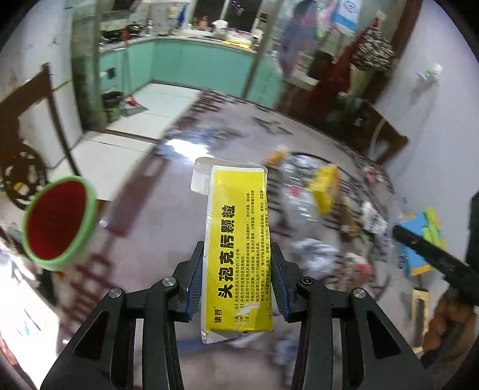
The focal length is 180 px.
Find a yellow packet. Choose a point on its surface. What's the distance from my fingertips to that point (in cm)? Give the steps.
Where the fingertips would meet: pixel (235, 245), depth ≈ 13.1 cm
Yellow packet: pixel (236, 264), depth ≈ 9.6 cm
Forward = object depth - fingertip depth = 9.6 - 13.1 = -3.5 cm
Right of the fingertips ≈ 0.1 cm
Down from the fingertips ≈ 0.2 cm
Total distance = √(forward² + right² + down²) = √((-3.5)² + 0.1² + 0.2²) = 3.5 cm
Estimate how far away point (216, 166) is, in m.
0.122
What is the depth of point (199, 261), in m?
0.094
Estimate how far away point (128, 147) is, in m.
1.315
